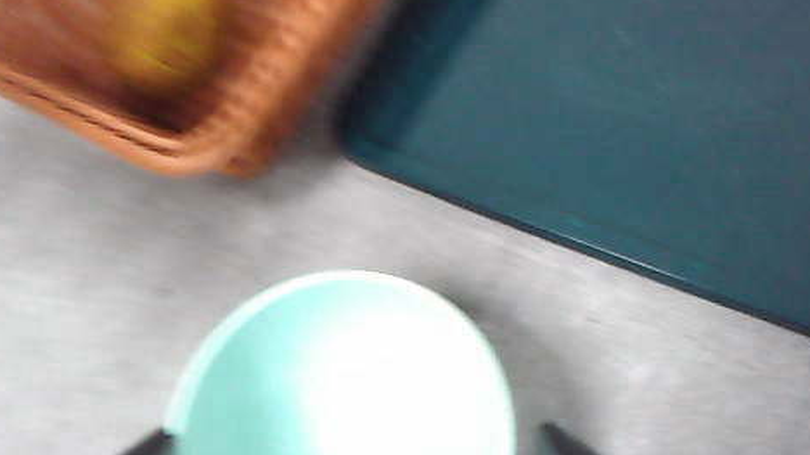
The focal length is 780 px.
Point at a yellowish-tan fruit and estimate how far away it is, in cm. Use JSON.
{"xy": [168, 19], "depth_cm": 36.8}
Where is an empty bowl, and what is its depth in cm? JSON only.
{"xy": [338, 448], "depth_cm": 31.3}
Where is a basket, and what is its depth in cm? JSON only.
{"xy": [217, 7], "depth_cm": 38.1}
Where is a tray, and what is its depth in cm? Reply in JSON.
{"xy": [649, 111], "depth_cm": 32.7}
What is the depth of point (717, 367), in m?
0.28
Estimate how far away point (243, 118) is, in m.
0.32
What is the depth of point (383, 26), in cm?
39.5
